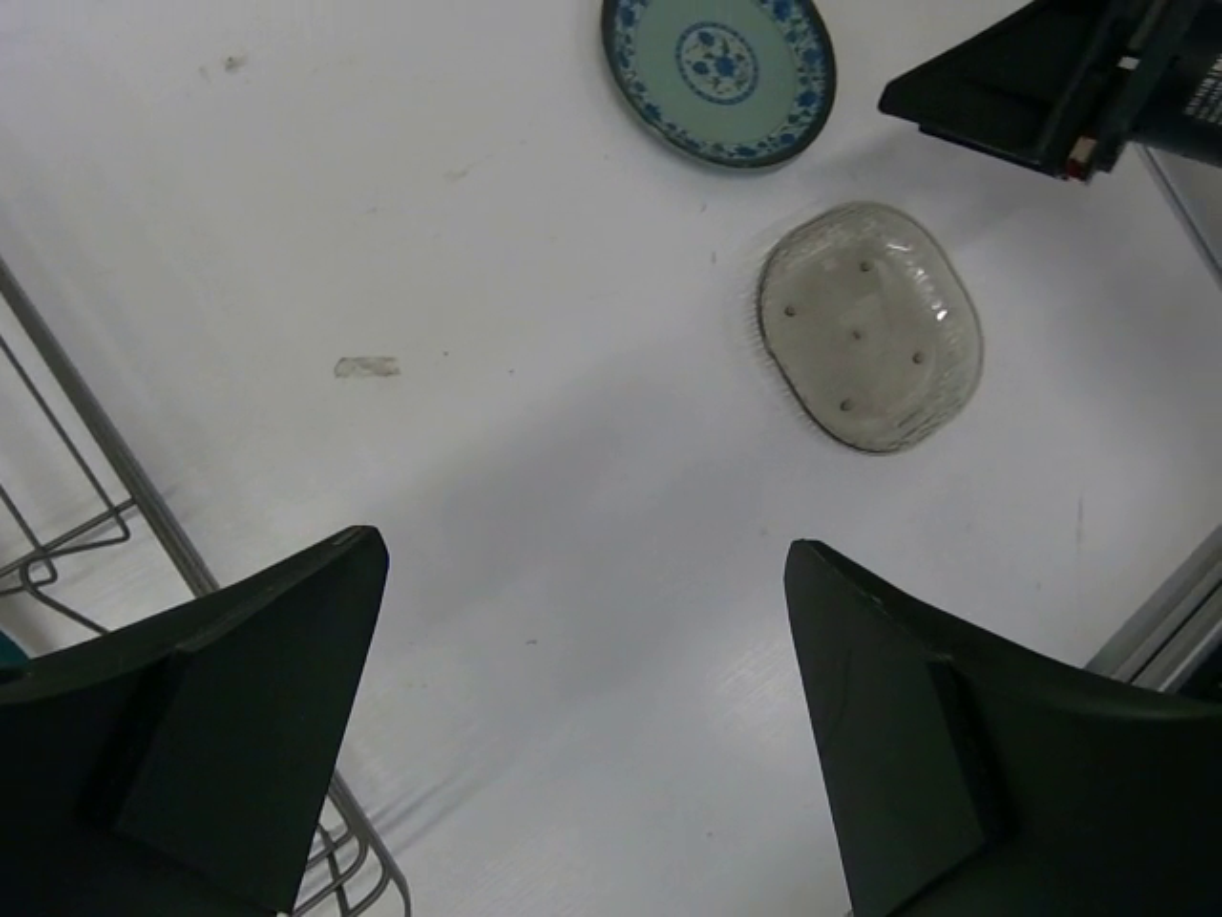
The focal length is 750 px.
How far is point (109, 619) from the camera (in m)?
0.33
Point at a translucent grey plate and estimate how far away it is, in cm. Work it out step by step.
Pixel: (867, 314)
Opposite edges: (806, 224), (936, 429)
Apparent size = √((936 - 806)² + (429 - 224)²) = 243 px
Real size ≈ 14.9 cm
Distance = focal length · real size / apparent size = 750 · 14.9 / 243 = 46.0 cm
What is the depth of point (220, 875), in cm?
9.1
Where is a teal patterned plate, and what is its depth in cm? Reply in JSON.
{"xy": [732, 77], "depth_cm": 45.1}
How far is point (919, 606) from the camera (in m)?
0.10
